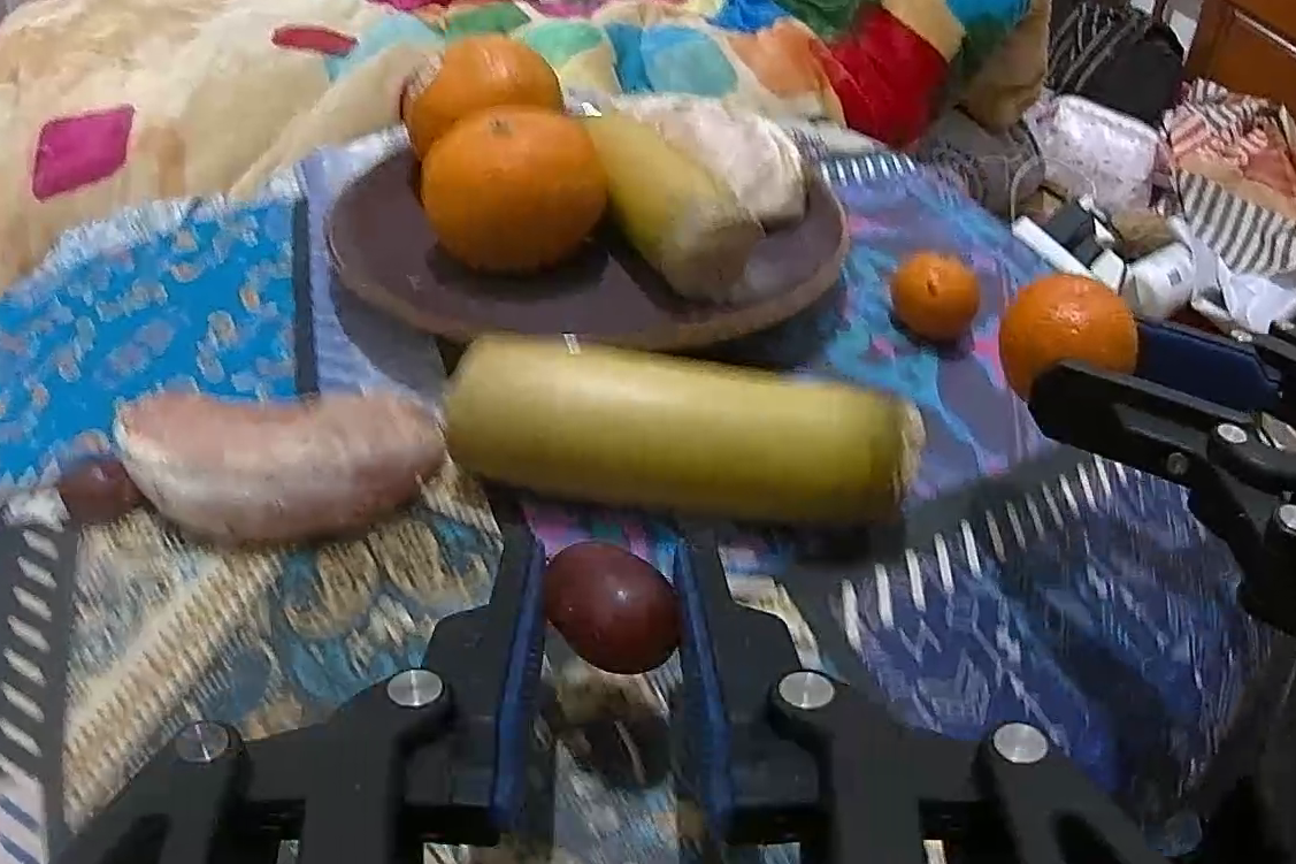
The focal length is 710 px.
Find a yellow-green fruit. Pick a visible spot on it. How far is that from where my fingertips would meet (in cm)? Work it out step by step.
Where the fingertips would meet: pixel (611, 560), depth ≈ 13.1 cm
Yellow-green fruit: pixel (607, 426), depth ≈ 16.0 cm
Forward = object depth - fingertip depth = 16.0 - 13.1 = 2.9 cm
Right of the fingertips ≈ -0.1 cm
Down from the fingertips ≈ -2.3 cm
Distance = √(forward² + right² + down²) = √(2.9² + (-0.1)² + (-2.3)²) = 3.7 cm
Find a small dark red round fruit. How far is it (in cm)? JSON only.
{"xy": [607, 602], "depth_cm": 10.9}
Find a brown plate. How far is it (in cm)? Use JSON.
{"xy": [607, 296], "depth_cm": 23.5}
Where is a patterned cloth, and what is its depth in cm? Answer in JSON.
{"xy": [108, 98], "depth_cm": 44.0}
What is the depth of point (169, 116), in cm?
43.2
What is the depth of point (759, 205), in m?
0.263
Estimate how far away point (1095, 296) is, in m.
0.138
